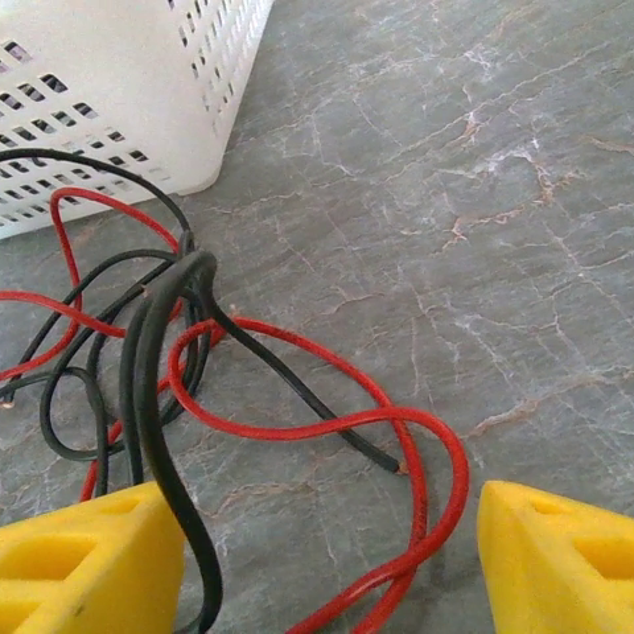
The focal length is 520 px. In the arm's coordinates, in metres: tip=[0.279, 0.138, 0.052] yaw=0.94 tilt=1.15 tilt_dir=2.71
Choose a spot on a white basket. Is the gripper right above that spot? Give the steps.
White basket: at (134, 85)
Where the gripper would land: (394, 550)
Error right in the picture ≈ -0.064 m
Error up in the picture ≈ 0.144 m
Picture right, in the arm's axes = (cos(yaw), sin(yaw)) = (cos(0.94), sin(0.94)) = (0.590, 0.808)
Picture up, in the arm's axes = (-sin(yaw), cos(yaw)) = (-0.808, 0.590)
Move = error right * picture right + error up * picture up = -0.064 * (0.590, 0.808) + 0.144 * (-0.808, 0.590) = (-0.154, 0.033) m
Goal = tip + move = (0.279, 0.138) + (-0.154, 0.033) = (0.125, 0.171) m
Distance to move = sqrt((-0.154)^2 + 0.033^2) = 0.157 m
Lined up (within 0.02 m)? 0.157 >= 0.02, so no
